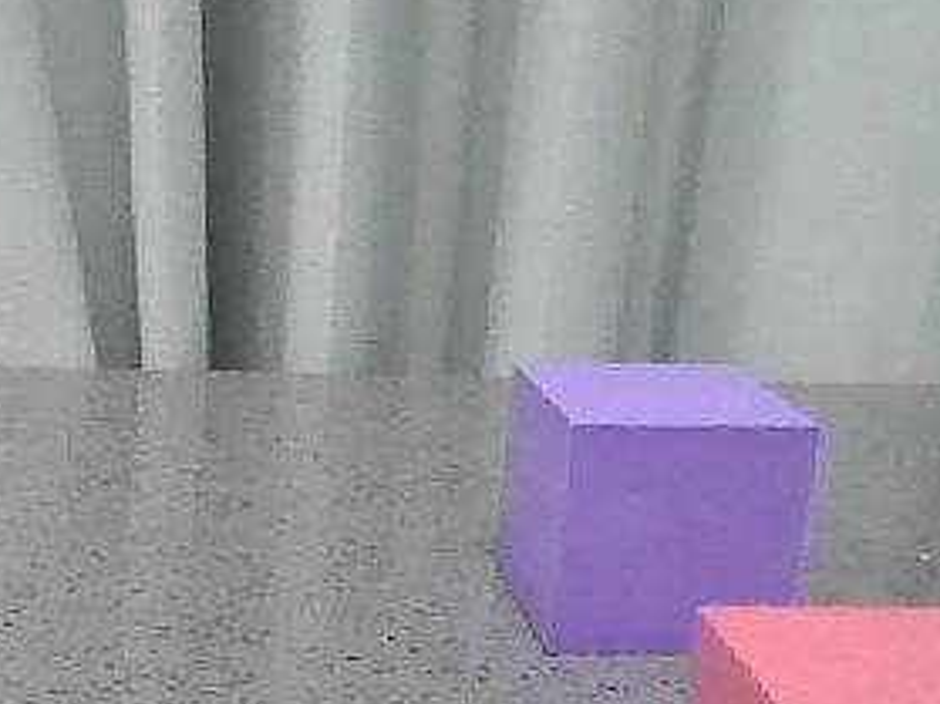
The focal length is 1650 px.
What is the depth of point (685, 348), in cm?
71.0
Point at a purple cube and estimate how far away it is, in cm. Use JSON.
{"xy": [655, 476], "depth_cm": 39.5}
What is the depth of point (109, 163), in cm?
65.5
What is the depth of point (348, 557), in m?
0.467
